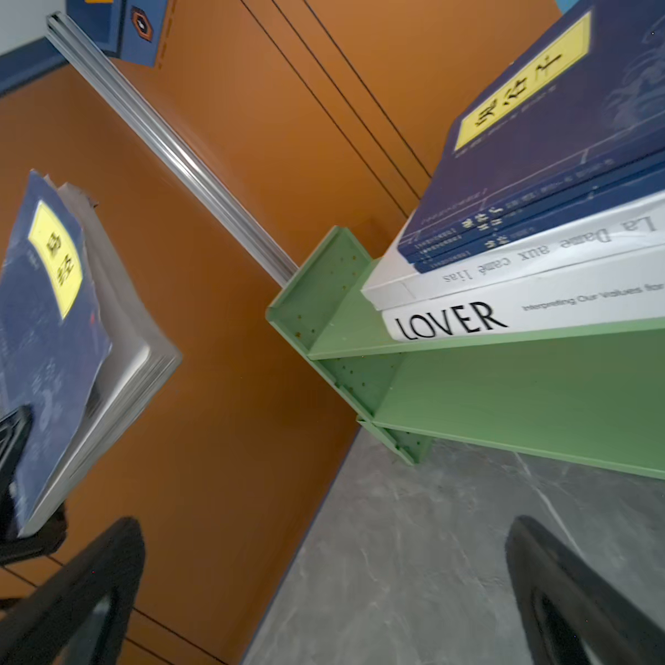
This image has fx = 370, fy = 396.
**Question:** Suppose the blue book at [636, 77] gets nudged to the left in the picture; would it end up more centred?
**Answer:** yes

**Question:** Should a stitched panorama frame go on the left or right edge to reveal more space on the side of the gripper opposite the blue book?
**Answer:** left

